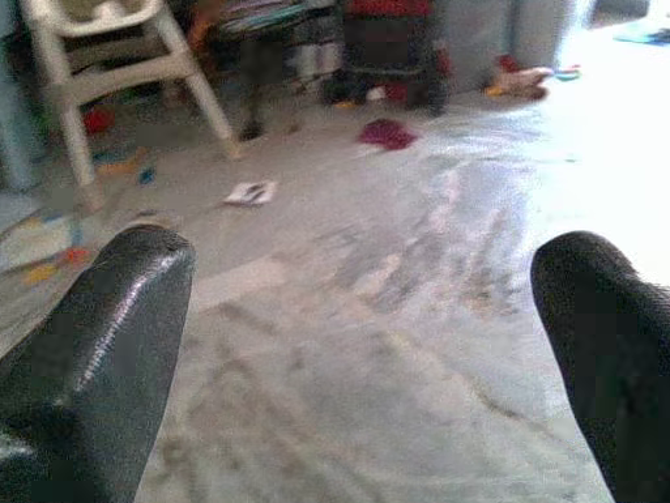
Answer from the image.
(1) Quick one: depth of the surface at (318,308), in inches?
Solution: 49.8
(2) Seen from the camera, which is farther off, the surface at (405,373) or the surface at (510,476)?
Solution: surface at (405,373)
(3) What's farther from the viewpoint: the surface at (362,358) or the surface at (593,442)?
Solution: surface at (362,358)
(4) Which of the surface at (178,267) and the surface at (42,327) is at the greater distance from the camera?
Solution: surface at (178,267)
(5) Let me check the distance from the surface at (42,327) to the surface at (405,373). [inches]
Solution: 42.5
